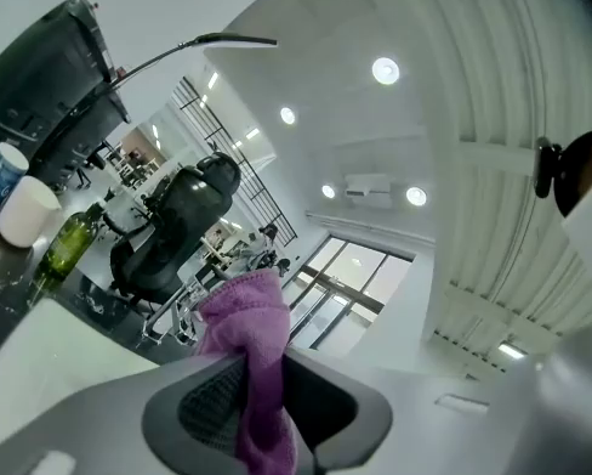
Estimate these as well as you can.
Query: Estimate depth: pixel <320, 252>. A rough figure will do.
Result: 7.0 meters
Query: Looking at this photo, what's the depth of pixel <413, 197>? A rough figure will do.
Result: 4.4 meters
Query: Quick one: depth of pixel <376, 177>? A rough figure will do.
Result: 5.0 meters
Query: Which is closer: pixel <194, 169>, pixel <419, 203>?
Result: pixel <194, 169>
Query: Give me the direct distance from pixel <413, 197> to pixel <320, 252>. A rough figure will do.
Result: 3.7 meters
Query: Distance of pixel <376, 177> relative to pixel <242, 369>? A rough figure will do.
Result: 5.7 meters
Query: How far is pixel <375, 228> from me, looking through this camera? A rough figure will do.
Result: 5.7 meters
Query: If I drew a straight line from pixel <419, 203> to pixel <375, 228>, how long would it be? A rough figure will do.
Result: 1.6 meters
